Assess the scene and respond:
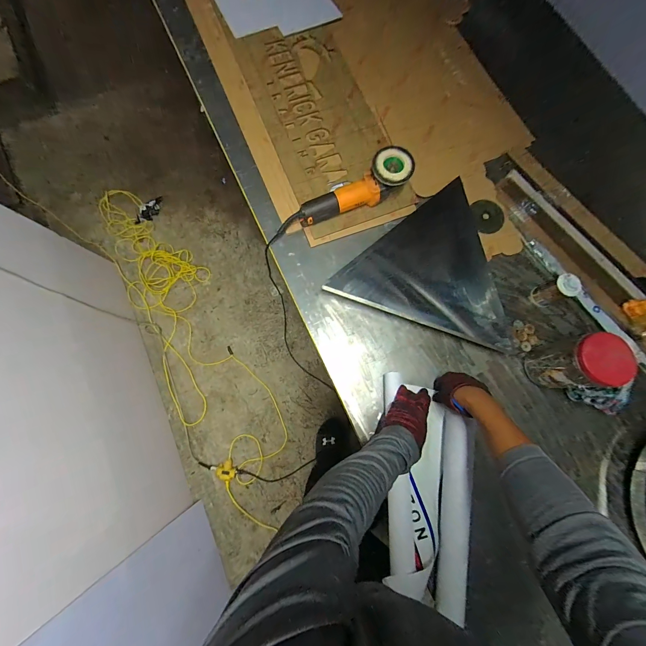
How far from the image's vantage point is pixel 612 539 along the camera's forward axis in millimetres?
328

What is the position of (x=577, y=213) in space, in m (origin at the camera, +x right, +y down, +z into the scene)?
(0.637, -0.274, 0.742)

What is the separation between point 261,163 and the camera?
810 millimetres

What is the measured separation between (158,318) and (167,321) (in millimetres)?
47

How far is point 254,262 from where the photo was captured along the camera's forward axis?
5.073 feet

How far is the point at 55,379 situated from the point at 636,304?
1.680 metres

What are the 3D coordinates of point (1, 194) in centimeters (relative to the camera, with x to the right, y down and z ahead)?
(-165.7, -66.0, 152.8)

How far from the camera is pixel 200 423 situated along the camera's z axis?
1380 millimetres

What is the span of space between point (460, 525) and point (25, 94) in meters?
2.912

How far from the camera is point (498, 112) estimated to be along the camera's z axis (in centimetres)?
81.2

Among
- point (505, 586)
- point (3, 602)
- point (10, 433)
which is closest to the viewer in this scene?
point (505, 586)

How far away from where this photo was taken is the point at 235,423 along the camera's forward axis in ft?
4.575

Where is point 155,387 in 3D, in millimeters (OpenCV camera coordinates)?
(-783, 300, 1386)

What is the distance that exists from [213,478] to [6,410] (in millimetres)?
776

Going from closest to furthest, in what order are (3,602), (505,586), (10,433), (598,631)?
(598,631), (505,586), (3,602), (10,433)

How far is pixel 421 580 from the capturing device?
0.571 m

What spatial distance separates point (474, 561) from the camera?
0.622 m

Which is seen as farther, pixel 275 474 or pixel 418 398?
pixel 275 474

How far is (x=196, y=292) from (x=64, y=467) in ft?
2.862

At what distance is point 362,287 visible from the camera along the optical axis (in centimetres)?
71.4

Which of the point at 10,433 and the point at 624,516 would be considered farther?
the point at 10,433

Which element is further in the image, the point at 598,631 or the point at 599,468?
the point at 599,468

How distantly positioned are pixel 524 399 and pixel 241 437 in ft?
3.736
